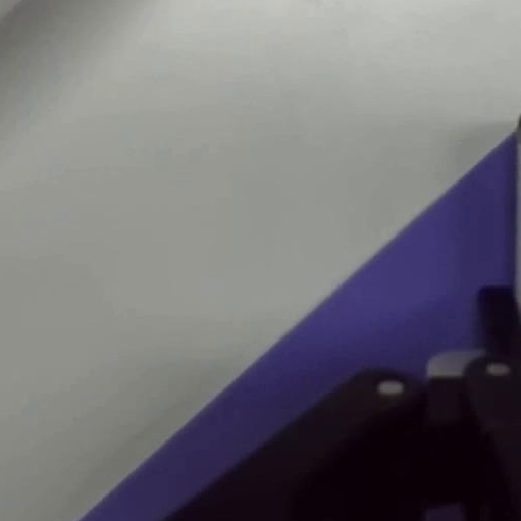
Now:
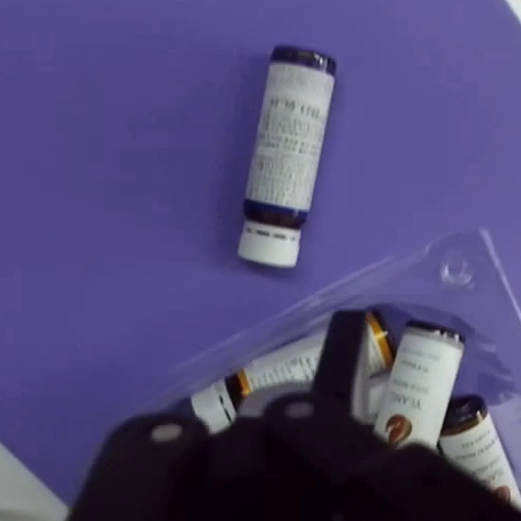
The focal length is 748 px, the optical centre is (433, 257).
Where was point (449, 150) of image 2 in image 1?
out of view
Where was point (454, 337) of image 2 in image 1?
out of view
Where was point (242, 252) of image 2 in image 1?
out of view
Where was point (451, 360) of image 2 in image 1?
out of view
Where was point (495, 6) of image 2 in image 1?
out of view
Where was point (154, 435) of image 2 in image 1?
on the gripper
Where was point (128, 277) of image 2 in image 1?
out of view
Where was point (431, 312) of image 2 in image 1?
out of view
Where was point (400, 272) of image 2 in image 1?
out of view
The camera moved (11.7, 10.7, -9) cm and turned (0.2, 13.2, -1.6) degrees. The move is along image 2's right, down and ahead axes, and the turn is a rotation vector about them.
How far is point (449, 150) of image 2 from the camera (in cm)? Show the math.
Same point in image 1: out of view, so can't triangulate
Estimated depth ≈ 30.8 cm
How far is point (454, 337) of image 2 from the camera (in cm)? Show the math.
Same point in image 1: out of view, so can't triangulate
Estimated depth ≈ 28.7 cm
